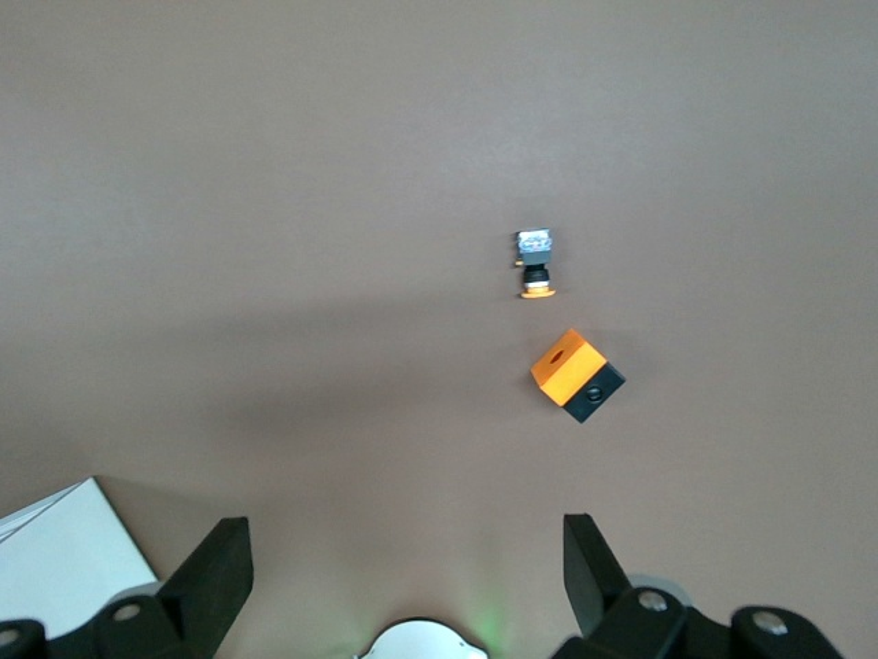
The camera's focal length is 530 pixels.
Set the gripper width for the block at pixel (571, 374): how wide is it in inches? Round it. around 3 inches
From the camera, how far is the block at pixel (571, 374) in inches? Round it. around 23 inches
